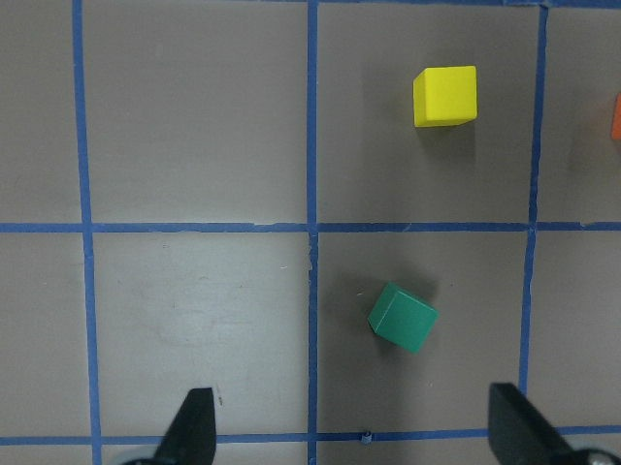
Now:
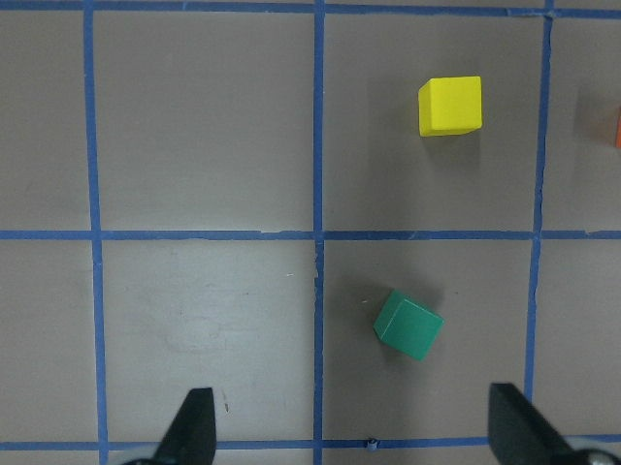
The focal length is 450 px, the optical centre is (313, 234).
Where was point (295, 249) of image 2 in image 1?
[289, 241]
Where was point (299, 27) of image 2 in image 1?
[292, 16]
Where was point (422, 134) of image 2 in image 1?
[417, 124]
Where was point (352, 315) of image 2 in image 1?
[347, 308]
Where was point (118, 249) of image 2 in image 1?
[110, 242]
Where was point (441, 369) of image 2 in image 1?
[435, 362]
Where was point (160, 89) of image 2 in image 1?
[151, 79]
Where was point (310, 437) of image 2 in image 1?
[305, 430]
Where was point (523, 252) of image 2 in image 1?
[518, 244]
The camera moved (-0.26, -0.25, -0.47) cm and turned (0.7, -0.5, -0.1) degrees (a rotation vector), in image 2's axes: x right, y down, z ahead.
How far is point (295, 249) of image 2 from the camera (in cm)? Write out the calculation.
Match in image 1: (289, 241)
Lens distortion: small
Without the rotation = (289, 241) rotated by (-0.7, 0.5, 0.1) degrees = (293, 246)
Disparity in y = 246 - 249 = -3 px, too small to triangulate
Estimated depth ≈ 49.2 cm
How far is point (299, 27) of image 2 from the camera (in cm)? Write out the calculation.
Match in image 1: (292, 16)
Lens distortion: small
Without the rotation = (292, 16) rotated by (-0.7, 0.5, 0.1) degrees = (296, 23)
Disparity in y = 23 - 27 = -4 px, too small to triangulate
Estimated depth ≈ 47.1 cm
